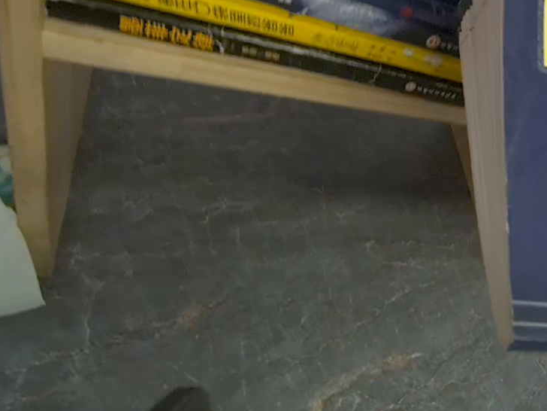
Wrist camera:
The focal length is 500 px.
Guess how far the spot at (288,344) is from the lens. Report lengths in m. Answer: Maybe 0.426 metres.
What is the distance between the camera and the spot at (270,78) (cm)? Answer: Close to 26.7 centimetres.
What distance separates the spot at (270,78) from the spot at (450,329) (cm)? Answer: It comes to 30.2 centimetres.
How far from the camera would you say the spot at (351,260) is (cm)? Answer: It's roughly 47.2 centimetres from the lens.
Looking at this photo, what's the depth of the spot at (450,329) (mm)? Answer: 459 millimetres or so.
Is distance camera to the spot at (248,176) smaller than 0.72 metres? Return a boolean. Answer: True
